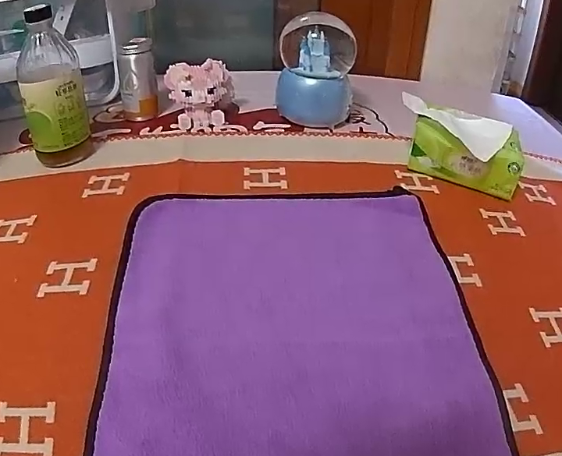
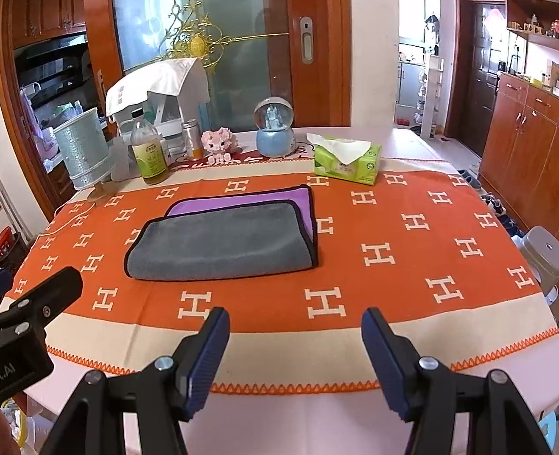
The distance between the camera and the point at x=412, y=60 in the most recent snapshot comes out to 2.614 m.
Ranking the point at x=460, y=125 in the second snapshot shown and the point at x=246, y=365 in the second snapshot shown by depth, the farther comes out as the point at x=460, y=125 in the second snapshot shown.
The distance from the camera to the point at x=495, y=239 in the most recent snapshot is 0.359 m.
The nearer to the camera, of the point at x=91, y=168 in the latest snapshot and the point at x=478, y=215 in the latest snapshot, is the point at x=478, y=215 in the latest snapshot.
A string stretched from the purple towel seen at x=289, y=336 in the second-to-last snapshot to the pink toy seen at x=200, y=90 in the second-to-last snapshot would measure 0.378 m.
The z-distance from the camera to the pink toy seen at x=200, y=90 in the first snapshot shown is 0.599 m.
